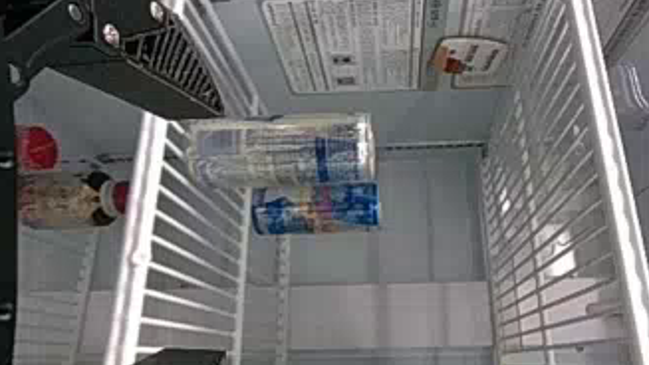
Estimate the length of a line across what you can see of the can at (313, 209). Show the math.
True size ≈ 13.0 cm
Edge pixels: (252, 213), (379, 206)
Size in pixels = √((379 − 252)² + (213 − 206)²) = 127 px
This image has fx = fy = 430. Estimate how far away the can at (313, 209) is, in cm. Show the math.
Depth = focal length × true size ÷ size in pixels = 430 × 13.0 ÷ 127 = 44.0 cm
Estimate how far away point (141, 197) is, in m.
0.26
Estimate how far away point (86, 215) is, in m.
0.47
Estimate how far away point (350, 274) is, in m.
0.60
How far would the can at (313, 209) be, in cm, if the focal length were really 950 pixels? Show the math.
Depth = focal length × true size ÷ size in pixels = 950 × 13.0 ÷ 127 = 97.2 cm
